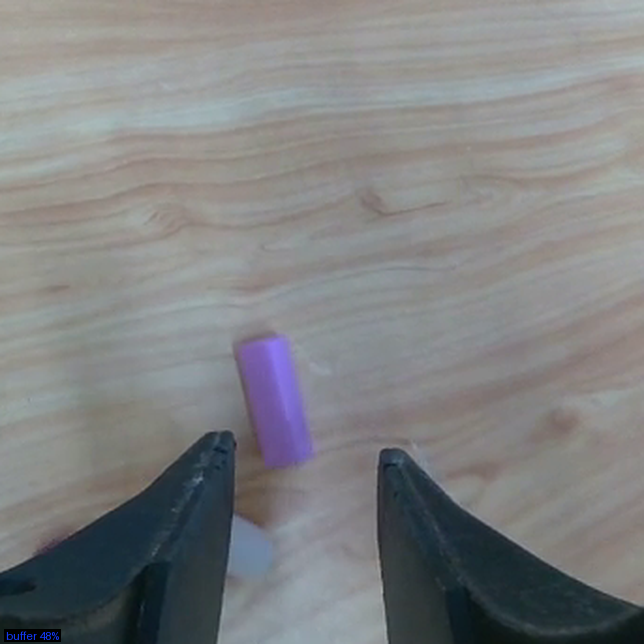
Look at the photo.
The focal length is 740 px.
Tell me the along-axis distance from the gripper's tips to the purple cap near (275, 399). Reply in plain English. 25 mm.
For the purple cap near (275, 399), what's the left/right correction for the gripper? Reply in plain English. Close to 7 mm left.
